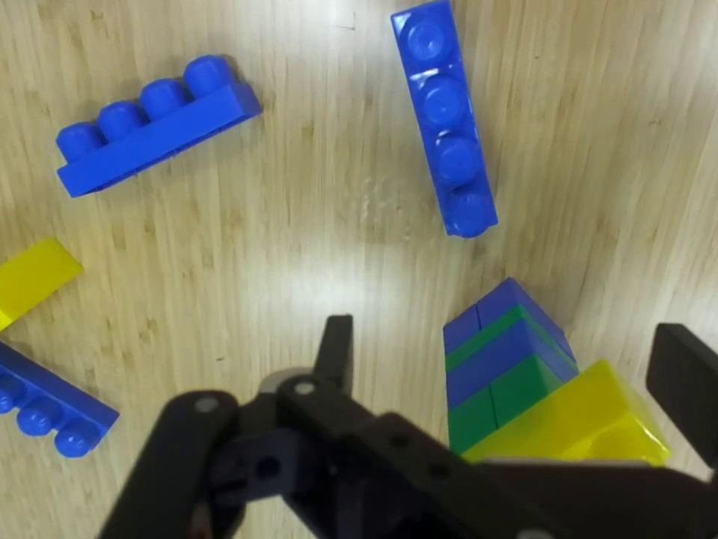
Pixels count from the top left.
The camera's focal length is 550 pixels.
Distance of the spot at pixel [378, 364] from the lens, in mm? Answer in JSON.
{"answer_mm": 419}
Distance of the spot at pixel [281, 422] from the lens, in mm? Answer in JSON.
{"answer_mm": 112}
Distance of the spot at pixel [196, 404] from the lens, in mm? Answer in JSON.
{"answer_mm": 107}
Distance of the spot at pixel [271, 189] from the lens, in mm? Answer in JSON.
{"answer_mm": 372}
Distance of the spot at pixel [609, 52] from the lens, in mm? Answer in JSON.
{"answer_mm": 308}
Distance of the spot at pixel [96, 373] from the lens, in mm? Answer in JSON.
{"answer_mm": 457}
